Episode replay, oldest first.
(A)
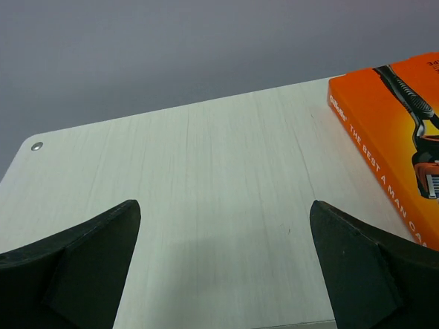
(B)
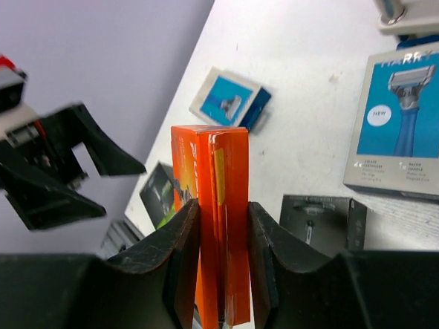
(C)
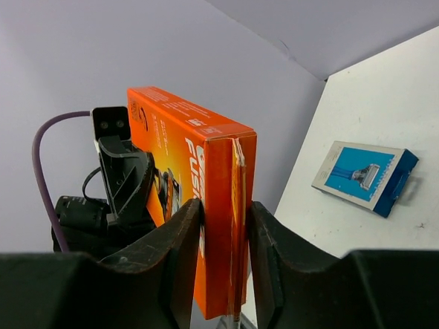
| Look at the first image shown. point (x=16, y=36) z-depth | 25.5 centimeters |
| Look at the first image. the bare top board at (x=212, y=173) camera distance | 21.8 centimeters |
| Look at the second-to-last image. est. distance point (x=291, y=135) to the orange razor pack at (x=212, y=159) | 40.1 centimeters |
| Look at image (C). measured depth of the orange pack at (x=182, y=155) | 15.3 centimeters |
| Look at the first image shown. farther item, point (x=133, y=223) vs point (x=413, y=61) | Point (x=413, y=61) |
